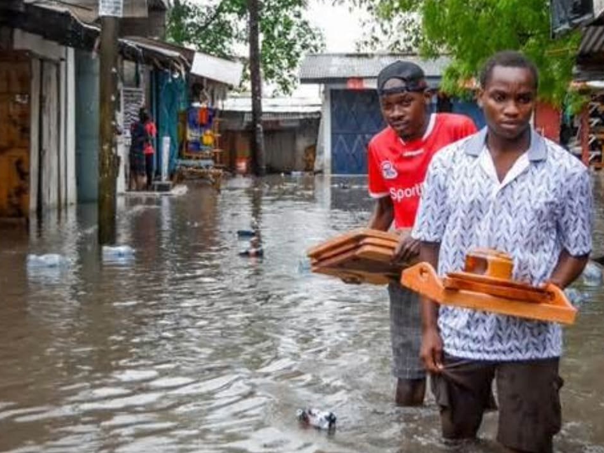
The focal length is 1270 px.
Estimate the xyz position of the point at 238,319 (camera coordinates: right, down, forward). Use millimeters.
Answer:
(-474, 695, 9453)

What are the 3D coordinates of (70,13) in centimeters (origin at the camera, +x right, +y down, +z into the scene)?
(-279, -256, 1531)

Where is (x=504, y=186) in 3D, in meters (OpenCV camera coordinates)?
(0.75, -0.15, 4.67)

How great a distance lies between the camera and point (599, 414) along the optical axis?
6364 millimetres

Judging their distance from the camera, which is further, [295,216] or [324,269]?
[295,216]

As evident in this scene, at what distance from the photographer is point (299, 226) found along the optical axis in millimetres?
18081

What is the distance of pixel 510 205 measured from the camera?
4.66 m

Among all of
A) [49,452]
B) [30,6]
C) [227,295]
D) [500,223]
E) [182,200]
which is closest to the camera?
[500,223]

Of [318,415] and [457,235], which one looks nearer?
[457,235]

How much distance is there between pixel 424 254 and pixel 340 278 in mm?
1216

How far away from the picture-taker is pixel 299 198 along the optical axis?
25631 mm

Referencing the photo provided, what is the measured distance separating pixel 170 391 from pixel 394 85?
2223 millimetres

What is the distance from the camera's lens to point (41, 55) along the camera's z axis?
739 inches

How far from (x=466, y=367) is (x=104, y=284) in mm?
7031

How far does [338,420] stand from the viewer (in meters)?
6.23

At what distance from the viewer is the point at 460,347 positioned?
4.76 meters

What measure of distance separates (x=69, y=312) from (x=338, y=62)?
1210 inches

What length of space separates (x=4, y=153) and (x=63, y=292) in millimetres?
7038

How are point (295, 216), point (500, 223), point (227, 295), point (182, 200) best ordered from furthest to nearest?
point (182, 200) → point (295, 216) → point (227, 295) → point (500, 223)

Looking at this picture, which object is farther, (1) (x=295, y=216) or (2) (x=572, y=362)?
(1) (x=295, y=216)

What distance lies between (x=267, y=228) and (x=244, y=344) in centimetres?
937

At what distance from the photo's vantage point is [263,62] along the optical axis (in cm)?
4439

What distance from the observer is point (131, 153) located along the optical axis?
26724 millimetres
